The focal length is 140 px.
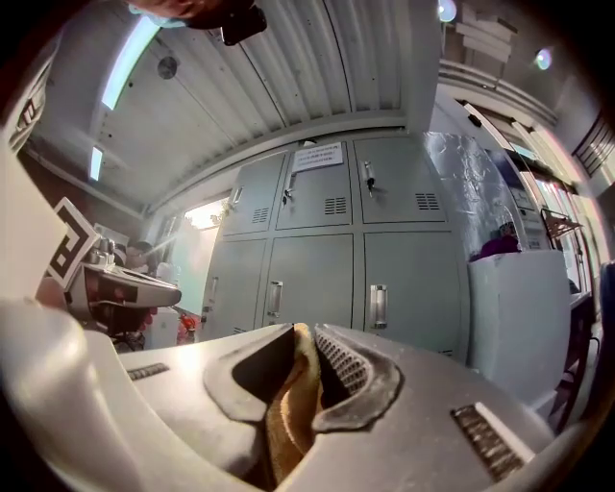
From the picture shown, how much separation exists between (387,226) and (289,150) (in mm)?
590

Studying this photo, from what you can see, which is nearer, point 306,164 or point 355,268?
point 355,268

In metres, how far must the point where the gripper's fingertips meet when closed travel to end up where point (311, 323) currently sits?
0.292

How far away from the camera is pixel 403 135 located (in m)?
0.460

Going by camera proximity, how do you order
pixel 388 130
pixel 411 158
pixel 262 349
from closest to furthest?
pixel 262 349 < pixel 411 158 < pixel 388 130

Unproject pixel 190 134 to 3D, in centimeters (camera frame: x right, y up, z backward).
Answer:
(-147.8, 147.6, -124.6)

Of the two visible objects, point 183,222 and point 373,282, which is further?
point 183,222

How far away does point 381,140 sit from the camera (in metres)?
0.483

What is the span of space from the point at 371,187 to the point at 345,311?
38.0 centimetres

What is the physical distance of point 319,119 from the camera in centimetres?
121.2

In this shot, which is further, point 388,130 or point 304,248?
point 388,130

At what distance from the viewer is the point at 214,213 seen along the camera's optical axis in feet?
6.259

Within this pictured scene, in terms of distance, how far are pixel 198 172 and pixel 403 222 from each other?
2.626m

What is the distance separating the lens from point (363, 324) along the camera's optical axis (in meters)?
0.321

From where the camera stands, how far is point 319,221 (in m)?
0.452

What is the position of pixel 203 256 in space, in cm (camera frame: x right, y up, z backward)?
(-137.5, -7.9, -168.5)

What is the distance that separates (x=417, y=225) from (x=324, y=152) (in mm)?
469

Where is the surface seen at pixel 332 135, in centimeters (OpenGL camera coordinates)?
(25.3, 117.4, -124.2)

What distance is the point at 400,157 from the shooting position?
17.07 inches

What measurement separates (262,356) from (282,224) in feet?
1.496

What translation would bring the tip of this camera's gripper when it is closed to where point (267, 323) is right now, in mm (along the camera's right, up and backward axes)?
(-111, -166, -293)

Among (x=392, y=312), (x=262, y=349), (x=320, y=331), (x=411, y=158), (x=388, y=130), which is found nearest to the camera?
(x=262, y=349)

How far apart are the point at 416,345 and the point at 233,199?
0.879 m

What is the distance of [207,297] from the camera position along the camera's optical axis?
0.510 m

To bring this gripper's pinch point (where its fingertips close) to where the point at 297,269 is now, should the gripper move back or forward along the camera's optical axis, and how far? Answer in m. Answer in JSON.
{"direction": "forward", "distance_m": 0.317}

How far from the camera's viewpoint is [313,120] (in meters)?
1.232

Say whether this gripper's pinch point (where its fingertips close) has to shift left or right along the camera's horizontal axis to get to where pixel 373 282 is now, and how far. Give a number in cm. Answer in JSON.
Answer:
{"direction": "right", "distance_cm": 17.5}
